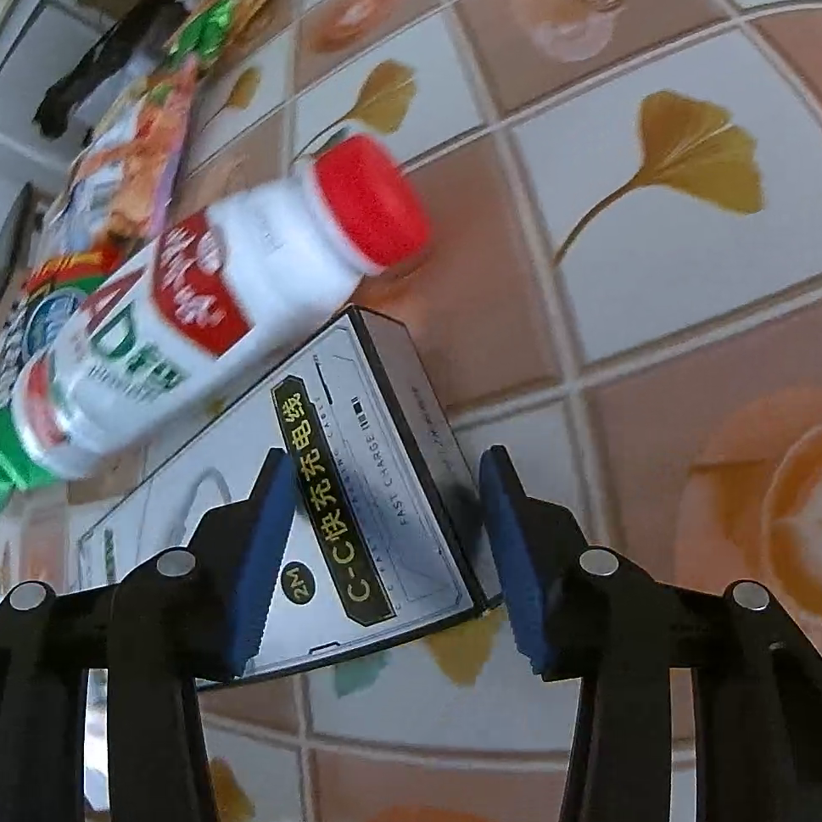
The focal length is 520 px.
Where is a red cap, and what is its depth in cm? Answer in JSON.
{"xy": [369, 203], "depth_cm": 13.4}
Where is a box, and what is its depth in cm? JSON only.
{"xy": [369, 527], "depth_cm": 10.8}
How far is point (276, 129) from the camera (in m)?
0.25
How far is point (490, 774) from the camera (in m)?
0.09
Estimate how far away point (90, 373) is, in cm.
15.8
